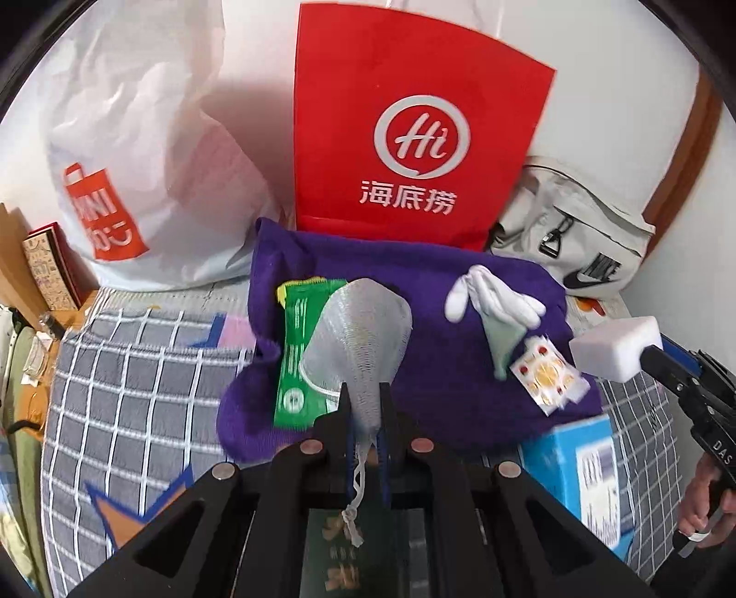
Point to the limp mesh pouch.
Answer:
(359, 340)

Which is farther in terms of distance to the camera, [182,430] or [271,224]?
[271,224]

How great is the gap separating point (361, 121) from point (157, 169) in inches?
6.47

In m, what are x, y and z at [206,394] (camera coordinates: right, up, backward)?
(-0.135, -0.064, -0.210)

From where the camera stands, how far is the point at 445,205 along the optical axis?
26.7 centimetres

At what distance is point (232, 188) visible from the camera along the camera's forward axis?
20.8 centimetres

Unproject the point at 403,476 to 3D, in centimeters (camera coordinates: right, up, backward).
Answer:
(1.1, -4.4, -7.1)

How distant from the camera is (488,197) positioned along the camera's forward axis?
0.26m

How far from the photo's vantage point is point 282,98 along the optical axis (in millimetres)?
243

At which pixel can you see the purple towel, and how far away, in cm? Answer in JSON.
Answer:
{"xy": [460, 368], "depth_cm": 25.9}

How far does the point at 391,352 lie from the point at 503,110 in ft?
0.77

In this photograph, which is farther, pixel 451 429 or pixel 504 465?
pixel 451 429

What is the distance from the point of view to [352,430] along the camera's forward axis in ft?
0.30

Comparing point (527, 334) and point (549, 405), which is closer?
point (549, 405)

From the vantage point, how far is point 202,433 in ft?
0.63

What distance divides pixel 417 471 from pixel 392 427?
0.02 m

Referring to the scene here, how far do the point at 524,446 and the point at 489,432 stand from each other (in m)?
0.04

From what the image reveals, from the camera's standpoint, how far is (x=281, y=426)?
0.622 ft

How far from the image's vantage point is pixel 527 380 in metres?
0.25
